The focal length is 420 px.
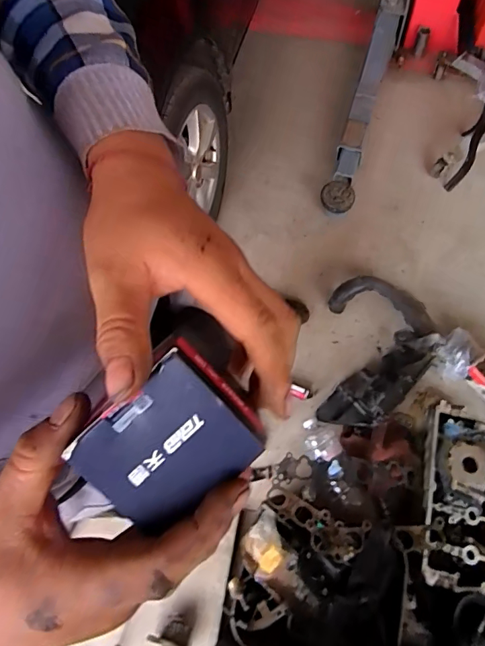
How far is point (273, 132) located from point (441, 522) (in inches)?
55.85

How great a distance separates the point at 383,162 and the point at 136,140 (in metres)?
1.476

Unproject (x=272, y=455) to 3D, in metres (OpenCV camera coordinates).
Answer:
(0.095, 0.353, 1.265)

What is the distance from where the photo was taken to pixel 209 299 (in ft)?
0.697

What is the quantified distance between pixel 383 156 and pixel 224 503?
157.6cm

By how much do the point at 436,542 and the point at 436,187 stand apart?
1106mm

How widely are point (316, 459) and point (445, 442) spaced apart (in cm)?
33.9

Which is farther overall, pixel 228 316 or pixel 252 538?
pixel 252 538

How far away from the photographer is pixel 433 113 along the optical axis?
1501 millimetres

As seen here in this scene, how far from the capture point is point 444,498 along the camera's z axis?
1085 millimetres

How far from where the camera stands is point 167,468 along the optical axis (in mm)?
216

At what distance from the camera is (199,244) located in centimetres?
21.2

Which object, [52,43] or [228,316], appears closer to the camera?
[228,316]

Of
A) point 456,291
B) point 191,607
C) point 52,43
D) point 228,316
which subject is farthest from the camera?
point 456,291

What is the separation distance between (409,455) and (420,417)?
4.96 inches

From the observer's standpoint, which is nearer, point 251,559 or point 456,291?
point 251,559

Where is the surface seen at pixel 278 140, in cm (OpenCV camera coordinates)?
(14.8, -74.6, 159.1)

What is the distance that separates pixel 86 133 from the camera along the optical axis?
240mm

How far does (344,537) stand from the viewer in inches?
41.96

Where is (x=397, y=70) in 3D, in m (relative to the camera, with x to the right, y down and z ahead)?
(0.655, -1.070, 1.556)

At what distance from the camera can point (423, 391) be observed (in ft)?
4.185

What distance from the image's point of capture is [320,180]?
1.464 meters

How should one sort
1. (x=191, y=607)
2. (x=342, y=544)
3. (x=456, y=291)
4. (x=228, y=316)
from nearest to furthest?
(x=228, y=316) < (x=342, y=544) < (x=191, y=607) < (x=456, y=291)
